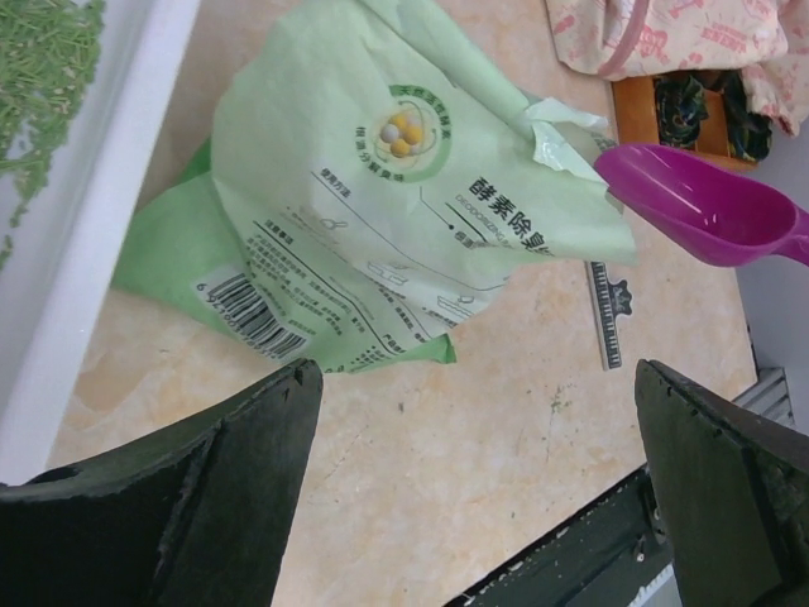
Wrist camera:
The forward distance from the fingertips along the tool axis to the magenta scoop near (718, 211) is 17.6 cm.
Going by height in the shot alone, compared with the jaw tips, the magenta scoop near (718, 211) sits higher.
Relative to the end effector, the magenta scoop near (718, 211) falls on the right.
